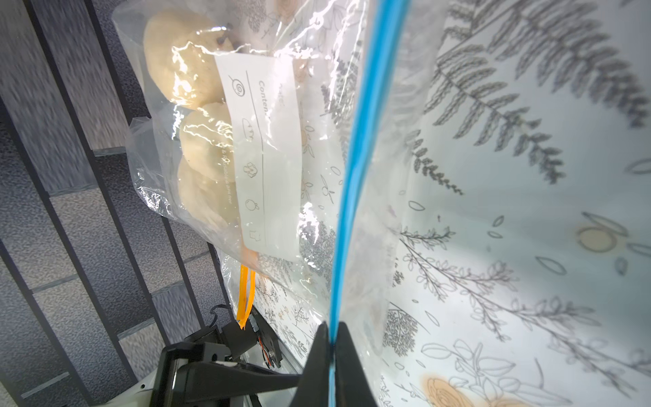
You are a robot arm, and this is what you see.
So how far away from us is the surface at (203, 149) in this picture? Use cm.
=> About 20.0 cm.
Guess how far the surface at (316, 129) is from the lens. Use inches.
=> About 6.0 in.
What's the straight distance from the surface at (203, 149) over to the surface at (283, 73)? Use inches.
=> About 4.0 in.
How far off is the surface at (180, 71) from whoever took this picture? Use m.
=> About 0.181 m.
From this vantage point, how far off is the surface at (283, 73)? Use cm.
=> About 14.8 cm.
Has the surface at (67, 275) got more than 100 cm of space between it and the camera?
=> No.
